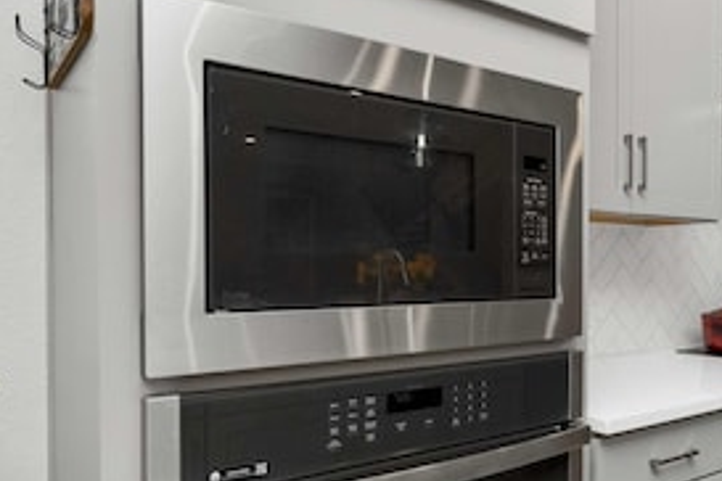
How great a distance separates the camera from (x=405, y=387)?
1.15 meters

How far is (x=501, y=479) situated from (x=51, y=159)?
3.16ft

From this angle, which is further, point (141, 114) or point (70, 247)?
point (70, 247)

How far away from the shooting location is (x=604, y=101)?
177 centimetres

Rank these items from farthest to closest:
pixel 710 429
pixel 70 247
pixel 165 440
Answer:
pixel 710 429 → pixel 70 247 → pixel 165 440

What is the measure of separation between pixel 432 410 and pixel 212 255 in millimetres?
435

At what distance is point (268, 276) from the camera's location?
1.05 meters

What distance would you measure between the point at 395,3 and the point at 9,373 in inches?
35.5

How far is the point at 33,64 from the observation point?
141 centimetres

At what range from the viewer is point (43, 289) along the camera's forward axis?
4.59 ft

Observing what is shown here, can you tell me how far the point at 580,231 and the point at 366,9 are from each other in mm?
573

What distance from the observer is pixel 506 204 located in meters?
1.27

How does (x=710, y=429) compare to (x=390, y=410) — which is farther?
(x=710, y=429)

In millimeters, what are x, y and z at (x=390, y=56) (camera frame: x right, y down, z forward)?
(59, -288, 1147)

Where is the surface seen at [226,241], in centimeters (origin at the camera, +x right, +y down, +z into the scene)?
(-17, 1, 103)

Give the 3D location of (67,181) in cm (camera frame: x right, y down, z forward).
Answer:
(-42, -9, 124)

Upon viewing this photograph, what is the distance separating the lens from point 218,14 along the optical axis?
3.39 feet

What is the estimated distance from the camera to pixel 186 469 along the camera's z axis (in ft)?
3.30

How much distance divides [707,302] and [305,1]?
2108 mm

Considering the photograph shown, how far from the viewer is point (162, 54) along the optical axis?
1.00 metres

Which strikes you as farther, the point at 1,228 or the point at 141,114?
the point at 1,228

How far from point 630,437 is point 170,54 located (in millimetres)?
1120

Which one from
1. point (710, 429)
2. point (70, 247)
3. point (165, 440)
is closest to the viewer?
point (165, 440)
